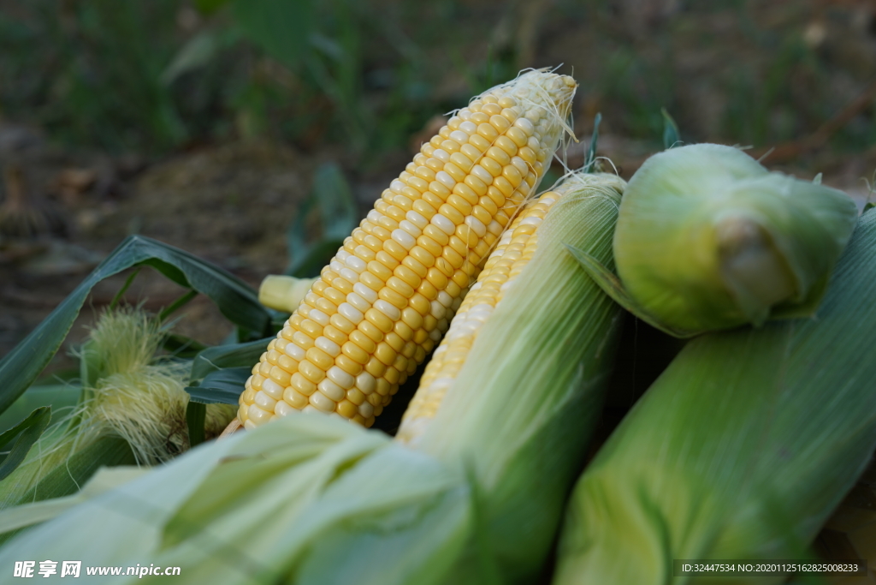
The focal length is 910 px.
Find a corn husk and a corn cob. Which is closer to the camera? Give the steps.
Corn husk: at (726, 241), depth ≈ 23.0 cm
Corn cob: at (411, 258), depth ≈ 33.4 cm
Depths: 23.0 < 33.4
Closer: corn husk
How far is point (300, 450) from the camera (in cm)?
24.8
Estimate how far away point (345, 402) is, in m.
0.326
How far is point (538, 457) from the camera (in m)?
0.257
